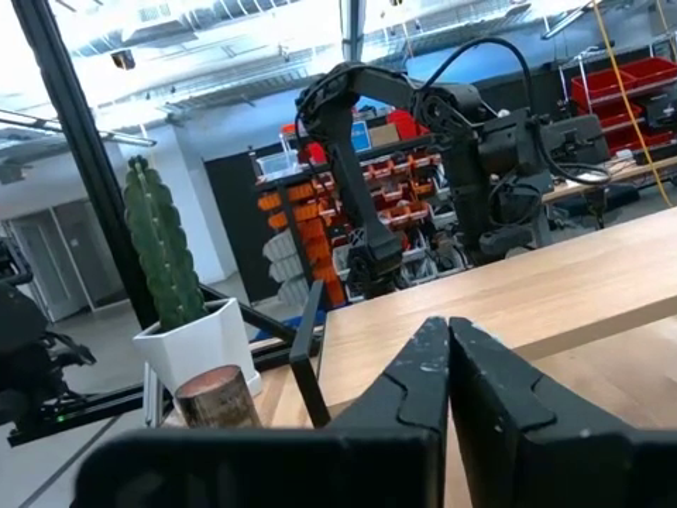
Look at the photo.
I'm curious how long the cactus near (153, 216) is. In centimetres, please.

About 23.7 cm

